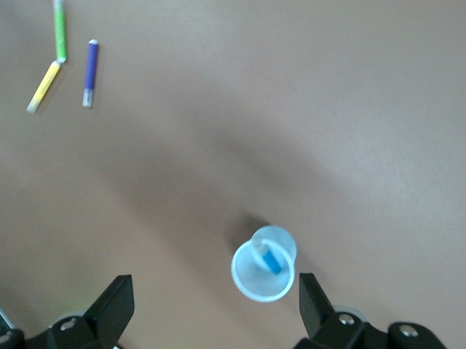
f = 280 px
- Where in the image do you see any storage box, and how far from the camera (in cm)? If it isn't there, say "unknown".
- unknown
